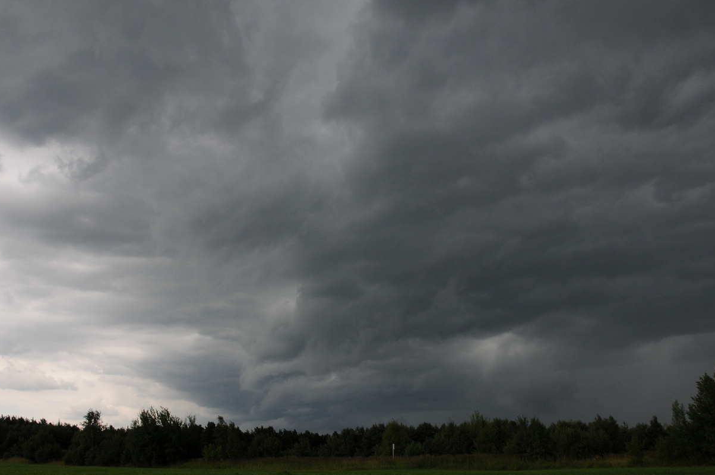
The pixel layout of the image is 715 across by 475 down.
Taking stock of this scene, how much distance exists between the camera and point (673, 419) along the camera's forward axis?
78.4m

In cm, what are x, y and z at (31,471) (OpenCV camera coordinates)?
(-2407, 1732, 3260)

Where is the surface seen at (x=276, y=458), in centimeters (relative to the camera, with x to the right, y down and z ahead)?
(-1164, 3123, 6509)

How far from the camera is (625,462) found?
197 feet

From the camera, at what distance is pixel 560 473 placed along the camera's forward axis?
123 ft

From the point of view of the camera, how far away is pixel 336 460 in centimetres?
5925

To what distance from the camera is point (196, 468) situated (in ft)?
208

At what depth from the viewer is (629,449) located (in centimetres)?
6582

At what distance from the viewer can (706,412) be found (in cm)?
6625

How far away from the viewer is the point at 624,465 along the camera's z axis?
59.1 m

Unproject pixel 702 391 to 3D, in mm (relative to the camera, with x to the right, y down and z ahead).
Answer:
(47016, 21529, 68776)

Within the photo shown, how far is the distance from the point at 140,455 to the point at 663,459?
76351 millimetres

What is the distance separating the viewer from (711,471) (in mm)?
37268
